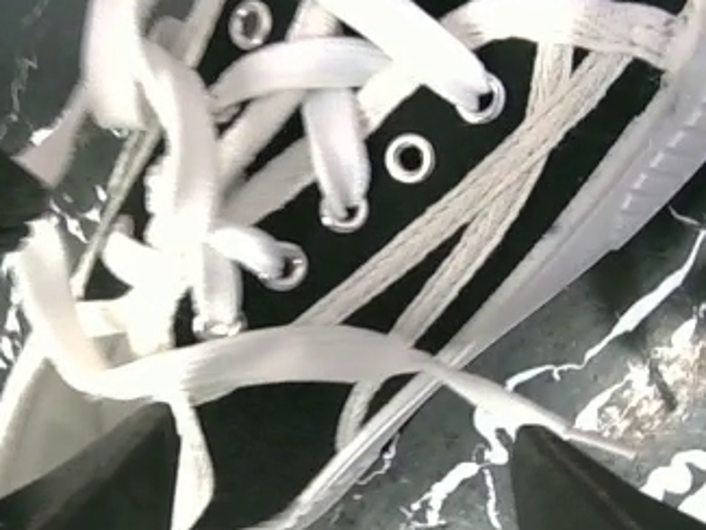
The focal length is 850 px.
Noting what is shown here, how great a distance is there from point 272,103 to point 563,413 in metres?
0.102

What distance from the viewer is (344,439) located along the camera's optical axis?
0.177 m

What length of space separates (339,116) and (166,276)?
0.041 meters

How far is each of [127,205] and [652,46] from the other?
0.093 meters

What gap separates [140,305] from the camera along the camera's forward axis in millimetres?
149

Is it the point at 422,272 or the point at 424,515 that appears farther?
the point at 424,515

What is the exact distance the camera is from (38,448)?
20.2cm

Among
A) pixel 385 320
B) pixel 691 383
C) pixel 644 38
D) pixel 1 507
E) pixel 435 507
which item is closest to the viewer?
pixel 1 507

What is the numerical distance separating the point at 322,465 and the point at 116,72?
91 millimetres

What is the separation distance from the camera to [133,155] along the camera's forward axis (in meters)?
0.161

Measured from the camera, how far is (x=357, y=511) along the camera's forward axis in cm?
24.4

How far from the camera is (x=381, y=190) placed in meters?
0.153

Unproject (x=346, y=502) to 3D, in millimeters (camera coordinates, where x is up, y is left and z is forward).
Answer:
(-70, 2, 246)

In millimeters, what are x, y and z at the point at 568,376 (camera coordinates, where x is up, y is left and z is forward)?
(-26, -50, 196)

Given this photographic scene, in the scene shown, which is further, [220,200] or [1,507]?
[220,200]

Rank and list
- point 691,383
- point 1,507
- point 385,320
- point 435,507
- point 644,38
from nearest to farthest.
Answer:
point 1,507, point 644,38, point 385,320, point 691,383, point 435,507

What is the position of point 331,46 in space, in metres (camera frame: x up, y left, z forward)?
(0.037, 0.004, 0.149)

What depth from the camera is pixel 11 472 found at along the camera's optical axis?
0.650 ft

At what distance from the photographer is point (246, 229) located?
0.146m

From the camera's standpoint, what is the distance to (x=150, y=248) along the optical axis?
14.8cm

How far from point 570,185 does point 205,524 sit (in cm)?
10.5

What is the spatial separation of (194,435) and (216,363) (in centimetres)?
2.2

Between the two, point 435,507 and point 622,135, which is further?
point 435,507
